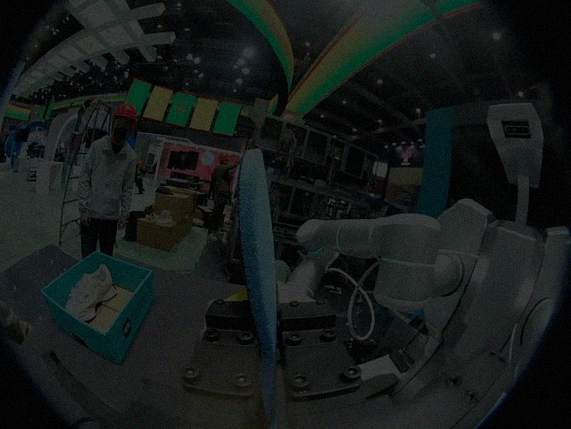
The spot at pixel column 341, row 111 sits 620cm from the camera.
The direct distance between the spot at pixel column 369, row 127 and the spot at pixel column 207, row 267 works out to 731cm.
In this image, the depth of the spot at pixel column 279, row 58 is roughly 341cm.
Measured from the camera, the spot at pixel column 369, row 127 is 632cm away.
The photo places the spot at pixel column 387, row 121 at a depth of 570cm.
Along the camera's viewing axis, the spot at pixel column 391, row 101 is 462cm out.
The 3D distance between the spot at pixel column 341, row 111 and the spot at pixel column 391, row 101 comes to 208cm.
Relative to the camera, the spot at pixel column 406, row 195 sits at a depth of 580cm.
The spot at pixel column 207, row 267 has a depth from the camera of 249cm.
